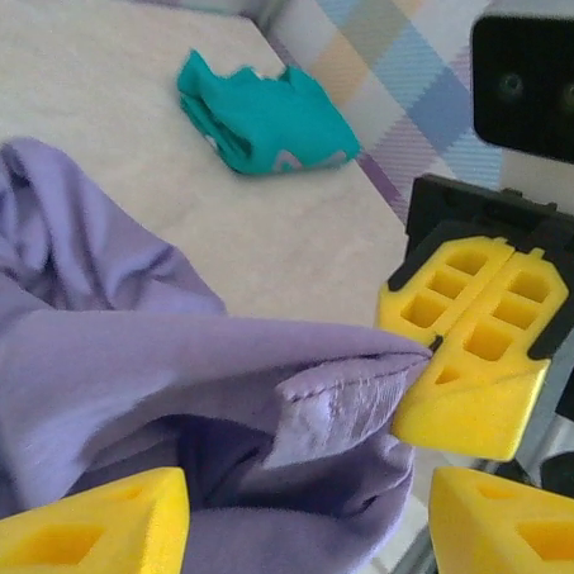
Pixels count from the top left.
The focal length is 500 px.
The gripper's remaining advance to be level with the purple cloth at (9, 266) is 9.5 inches.
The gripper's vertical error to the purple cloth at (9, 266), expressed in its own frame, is 1.9 inches down.
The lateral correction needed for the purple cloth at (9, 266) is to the left.
